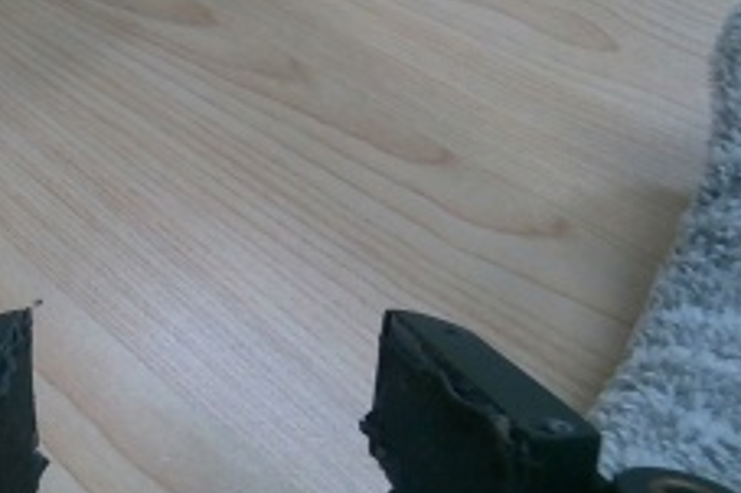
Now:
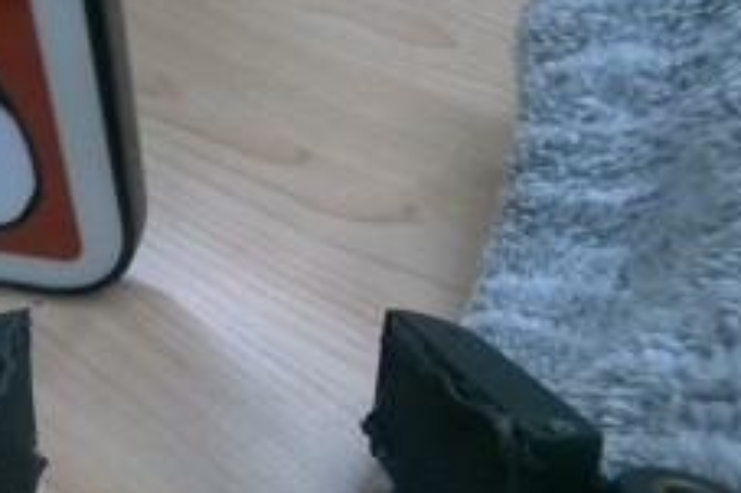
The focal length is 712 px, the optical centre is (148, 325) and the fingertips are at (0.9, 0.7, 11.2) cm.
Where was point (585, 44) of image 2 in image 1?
out of view
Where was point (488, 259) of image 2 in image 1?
[664, 289]
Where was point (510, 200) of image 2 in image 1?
[701, 227]
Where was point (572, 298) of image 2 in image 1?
out of view
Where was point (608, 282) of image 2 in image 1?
out of view
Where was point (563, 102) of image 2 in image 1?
out of view
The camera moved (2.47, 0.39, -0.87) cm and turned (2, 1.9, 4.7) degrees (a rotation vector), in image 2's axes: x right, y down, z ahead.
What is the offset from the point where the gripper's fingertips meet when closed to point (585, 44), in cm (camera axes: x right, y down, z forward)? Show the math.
In image 1: out of view, so can't triangulate
Depth by eye ≈ 14.5 cm
Right of the camera = (x − centre x) × depth / focal length = (585 − 148) × 14.5 / 712 = 8.9 cm
Down from the camera = (y − centre y) × depth / focal length = (44 − 325) × 14.5 / 712 = -5.7 cm
Offset = (right, down, depth) − fingertips = (8.9, -5.7, 14.5) − (0.9, 0.7, 11.2) = (8.0, -6.4, 3.3) cm
Is that point where the fingertips would close? no
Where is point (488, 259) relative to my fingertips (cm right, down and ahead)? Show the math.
In image 1: (664, 289)
Lens distortion: small
Corrected for the turn = (664, 289) rotated by (-2, -1.9, -4.7) degrees = (624, 274)
Parallax in x = 624 − 488 = 136 px
Pixels from centre = 624 − 148 = 476 px
Depth = (focal length × move right − pixels from centre × move ahead) / parallax = (712 × 2.47 − 476 × (-0.87)) / 136 = (1758.64 − (-414.12)) / 136 = 2172.76 / 136 = 16.0 cm
Right of the camera = (x − centre x) × depth / focal length = (488 − 148) × 16.0 / 712 = 7.6 cm
Down from the camera = (y − centre y) × depth / focal length = (259 − 325) × 16.0 / 712 = -1.5 cm
Offset = (right, down, depth) − fingertips = (7.6, -1.5, 16.0) − (0.9, 0.7, 11.2) = (6.7, -2.2, 4.8) cm
Is that point where the fingertips would close? no
